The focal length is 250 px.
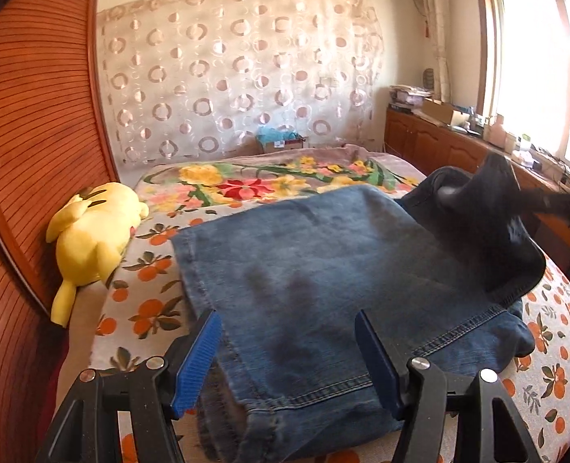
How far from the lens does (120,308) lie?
0.21m

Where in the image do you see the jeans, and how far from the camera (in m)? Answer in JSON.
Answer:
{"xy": [313, 288], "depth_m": 0.189}

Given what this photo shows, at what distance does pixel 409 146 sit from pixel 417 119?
24.2cm

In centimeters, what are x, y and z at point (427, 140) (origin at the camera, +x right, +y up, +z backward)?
(103.0, 68.8, -154.4)

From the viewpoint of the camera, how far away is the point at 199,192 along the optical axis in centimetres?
93.7

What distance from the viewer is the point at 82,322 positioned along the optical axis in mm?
396

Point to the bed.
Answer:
(557, 370)

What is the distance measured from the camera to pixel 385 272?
0.667 ft

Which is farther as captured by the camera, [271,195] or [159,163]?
[159,163]

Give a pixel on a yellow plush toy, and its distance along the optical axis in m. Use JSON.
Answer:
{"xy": [94, 232], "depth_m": 0.455}

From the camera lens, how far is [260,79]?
5.333 feet

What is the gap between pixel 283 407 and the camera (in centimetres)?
10.3

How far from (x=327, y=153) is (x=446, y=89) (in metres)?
1.33

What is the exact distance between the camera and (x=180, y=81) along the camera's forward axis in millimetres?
1477

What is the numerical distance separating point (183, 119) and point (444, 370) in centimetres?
198.7

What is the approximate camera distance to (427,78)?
1671 millimetres

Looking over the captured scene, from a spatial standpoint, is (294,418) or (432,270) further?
(432,270)

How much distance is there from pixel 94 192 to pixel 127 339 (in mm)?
642

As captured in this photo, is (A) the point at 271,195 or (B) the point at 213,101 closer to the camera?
(A) the point at 271,195

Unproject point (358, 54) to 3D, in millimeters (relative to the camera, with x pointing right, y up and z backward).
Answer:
(571, 1435, -1586)
